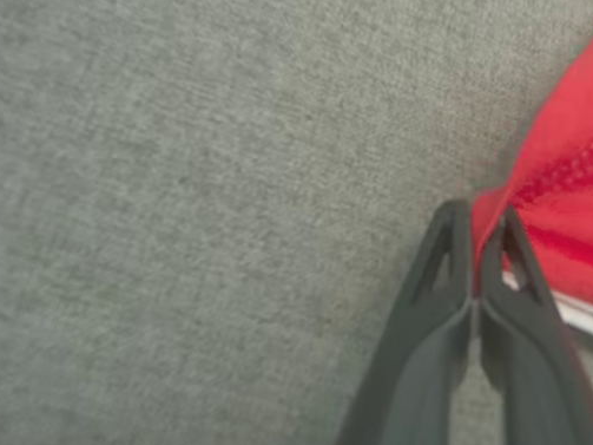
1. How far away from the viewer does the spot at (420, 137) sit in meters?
Roughly 0.116 meters.
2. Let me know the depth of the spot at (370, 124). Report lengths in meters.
Roughly 0.115 meters.
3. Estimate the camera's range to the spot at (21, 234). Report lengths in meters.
Roughly 0.104 meters.
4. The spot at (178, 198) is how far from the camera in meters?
Roughly 0.108 meters.
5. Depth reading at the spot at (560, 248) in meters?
Roughly 0.114 meters.
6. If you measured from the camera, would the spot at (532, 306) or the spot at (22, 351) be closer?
The spot at (532, 306).
